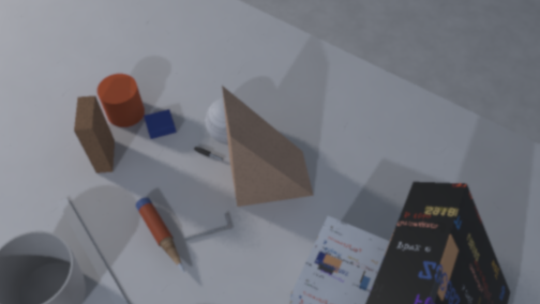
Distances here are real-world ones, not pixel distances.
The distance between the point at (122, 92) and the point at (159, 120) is 5.4 cm.
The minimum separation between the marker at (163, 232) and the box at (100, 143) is 6.1 cm.
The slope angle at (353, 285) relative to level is 0 degrees.
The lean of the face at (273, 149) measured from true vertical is 33 degrees.
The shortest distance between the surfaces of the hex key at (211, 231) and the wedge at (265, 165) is 1.4 cm.
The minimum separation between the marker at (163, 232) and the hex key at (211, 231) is 1.3 cm.
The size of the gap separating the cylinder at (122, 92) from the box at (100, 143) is 2.1 cm.
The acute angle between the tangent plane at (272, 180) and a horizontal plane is 90 degrees.
